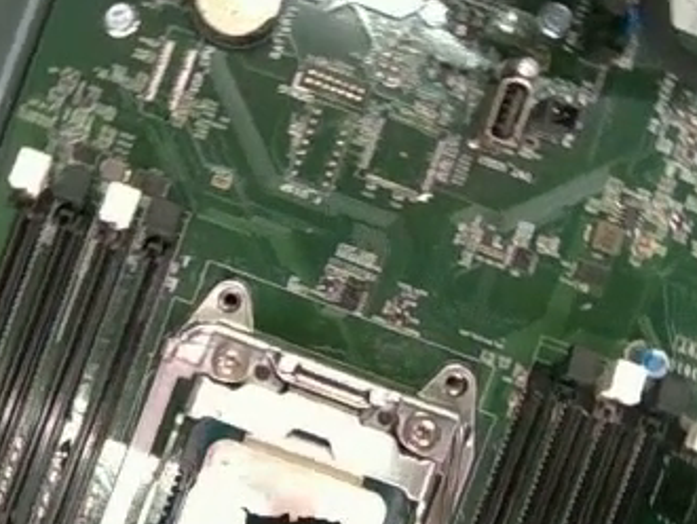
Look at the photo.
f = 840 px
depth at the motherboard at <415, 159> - 20 centimetres.
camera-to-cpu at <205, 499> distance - 19 centimetres.
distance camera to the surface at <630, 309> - 21 centimetres.
